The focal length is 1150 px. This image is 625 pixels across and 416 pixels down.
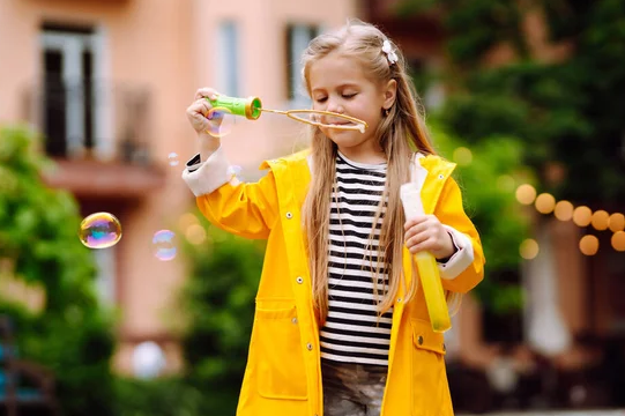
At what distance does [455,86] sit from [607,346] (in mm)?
4813

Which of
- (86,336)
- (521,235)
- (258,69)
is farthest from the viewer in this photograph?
(258,69)

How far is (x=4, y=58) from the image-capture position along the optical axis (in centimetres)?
1597

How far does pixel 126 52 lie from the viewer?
16.8 metres

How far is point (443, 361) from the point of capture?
11.3 ft

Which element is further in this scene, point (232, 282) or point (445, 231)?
point (232, 282)

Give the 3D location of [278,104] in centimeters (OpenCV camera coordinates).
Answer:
(-50, -155, 1723)

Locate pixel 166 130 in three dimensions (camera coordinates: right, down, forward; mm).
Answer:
(-2133, -1143, 16863)

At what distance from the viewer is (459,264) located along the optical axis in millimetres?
3230

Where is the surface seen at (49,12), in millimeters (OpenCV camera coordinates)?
(-3742, -2782, 16354)

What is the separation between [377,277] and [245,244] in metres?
10.3

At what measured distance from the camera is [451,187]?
348 cm

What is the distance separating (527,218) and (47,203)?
975cm

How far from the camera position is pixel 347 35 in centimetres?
351

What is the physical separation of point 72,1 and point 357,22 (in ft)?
43.8

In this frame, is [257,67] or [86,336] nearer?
[86,336]

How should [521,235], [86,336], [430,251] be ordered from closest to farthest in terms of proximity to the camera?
[430,251], [86,336], [521,235]

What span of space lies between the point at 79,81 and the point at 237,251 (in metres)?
4.27

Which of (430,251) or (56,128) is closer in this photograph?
(430,251)

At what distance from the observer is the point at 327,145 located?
3597 mm

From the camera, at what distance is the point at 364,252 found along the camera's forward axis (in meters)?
3.40

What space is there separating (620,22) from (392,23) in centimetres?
389

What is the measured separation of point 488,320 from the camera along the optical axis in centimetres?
2014
